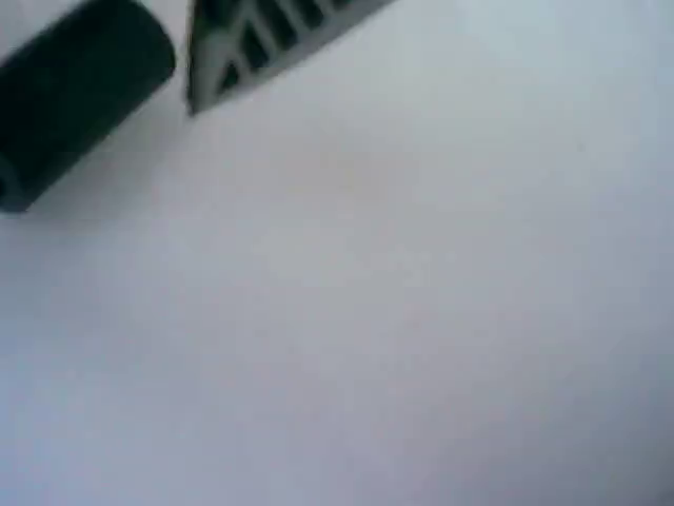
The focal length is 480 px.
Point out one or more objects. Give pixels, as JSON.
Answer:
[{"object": "sleeve", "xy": [74, 95]}]

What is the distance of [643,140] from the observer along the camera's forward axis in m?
0.15

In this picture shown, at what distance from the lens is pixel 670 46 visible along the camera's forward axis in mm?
139

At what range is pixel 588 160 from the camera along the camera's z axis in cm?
15.5

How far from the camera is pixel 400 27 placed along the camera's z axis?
0.15 m

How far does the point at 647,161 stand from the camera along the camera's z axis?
0.15 metres

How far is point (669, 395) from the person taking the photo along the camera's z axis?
178 millimetres
